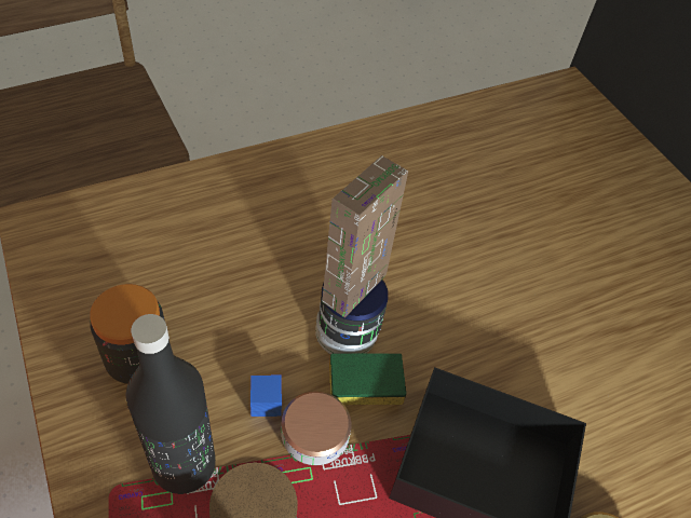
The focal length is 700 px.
From where this photo was taken, how far away is the block at [266, 395], in millimeters? Answer: 860 millimeters
Looking at this photo, what's the depth of the surface at [133, 353], in millimeters? Answer: 831 millimeters
What's the distance from my viewpoint to the can at [315, 427], in millimeters? Answer: 841 millimeters
In this picture, how far from the camera is the jar at [117, 326], in millimeters? Answer: 818 millimeters
